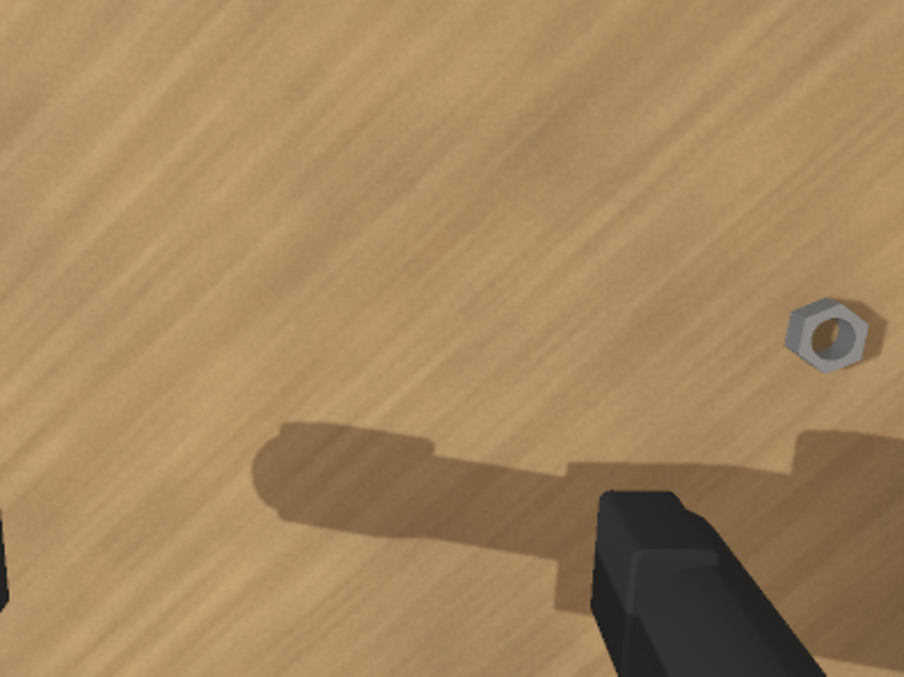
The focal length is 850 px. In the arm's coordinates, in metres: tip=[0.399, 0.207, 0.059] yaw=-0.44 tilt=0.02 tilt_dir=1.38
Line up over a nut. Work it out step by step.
Nut: pixel (841, 346)
Going straight down, the gripper lands at: (322, 441)
Gap right in the image ≈ 0.081 m
Gap up in the image ≈ 0.018 m
Image right, in the arm's axes = (cos(yaw), sin(yaw)) = (cos(-0.44), sin(-0.44)) = (0.905, -0.426)
Image up, in the arm's axes = (-sin(yaw), cos(yaw)) = (0.426, 0.905)
Move = gap right × image right + gap up × image up = 0.081 × (0.905, -0.426) + 0.018 × (0.426, 0.905) = (0.081, -0.018) m
New position = tip + move = (0.399, 0.207) + (0.081, -0.018) = (0.480, 0.189) m
Length of the move = √(0.081² + (-0.018)²) = 0.083 m
Already lined up (within 0.02 m)? 0.083 ≥ 0.02, so no
